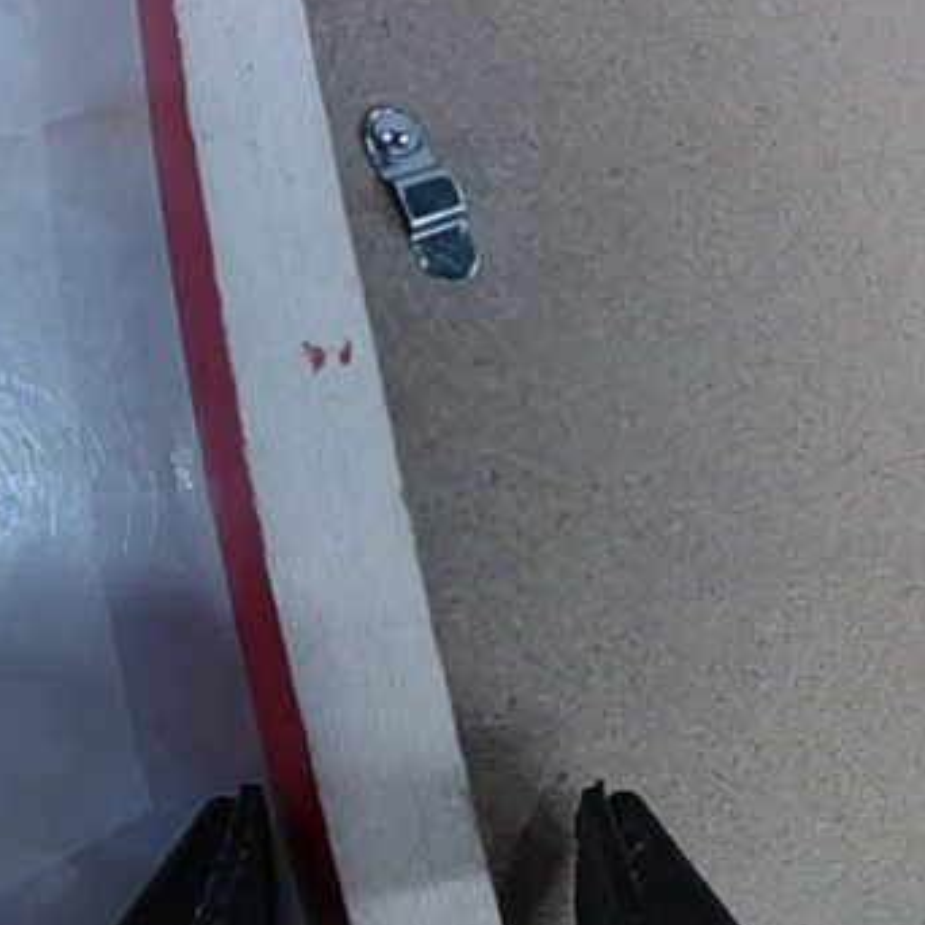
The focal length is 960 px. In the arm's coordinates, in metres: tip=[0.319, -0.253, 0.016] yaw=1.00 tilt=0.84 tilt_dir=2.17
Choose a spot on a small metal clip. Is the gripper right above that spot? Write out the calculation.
Small metal clip: at (428, 198)
Spot straight below the gripper: (422, 837)
Gap right in the picture: about 0.004 m
Gap up in the picture: about 0.076 m
Picture right, in the arm's axes = (cos(yaw), sin(yaw)) = (cos(1.00), sin(1.00)) = (0.540, 0.841)
Picture up, in the arm's axes = (-sin(yaw), cos(yaw)) = (-0.841, 0.540)
Move = gap right * picture right + gap up * picture up = 0.004 * (0.540, 0.841) + 0.076 * (-0.841, 0.540) = (-0.062, 0.044) m
Target = tip + move = (0.319, -0.253) + (-0.062, 0.044) = (0.257, -0.209) m
Length of the move = sqrt((-0.062)^2 + 0.044^2) = 0.076 m
Lined up (within 0.02 m)? 0.076 >= 0.02, so no
